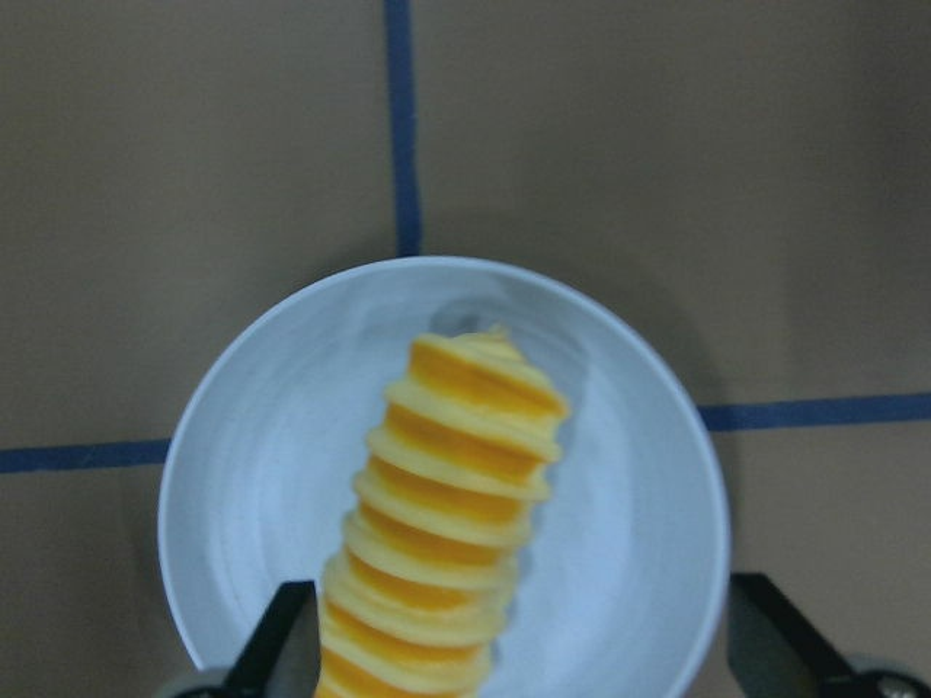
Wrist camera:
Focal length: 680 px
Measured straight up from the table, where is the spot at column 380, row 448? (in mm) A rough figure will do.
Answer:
47
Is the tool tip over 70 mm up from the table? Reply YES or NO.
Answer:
YES
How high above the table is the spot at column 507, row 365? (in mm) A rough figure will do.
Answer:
37
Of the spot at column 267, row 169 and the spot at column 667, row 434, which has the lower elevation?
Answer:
spot at column 267, row 169
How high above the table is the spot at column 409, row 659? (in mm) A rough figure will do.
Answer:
52
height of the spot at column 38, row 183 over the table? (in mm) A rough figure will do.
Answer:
0
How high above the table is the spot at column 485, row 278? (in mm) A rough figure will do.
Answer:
27
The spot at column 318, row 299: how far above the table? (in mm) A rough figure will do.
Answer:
25
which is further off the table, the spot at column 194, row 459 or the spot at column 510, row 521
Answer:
spot at column 510, row 521
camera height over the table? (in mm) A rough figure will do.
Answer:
264
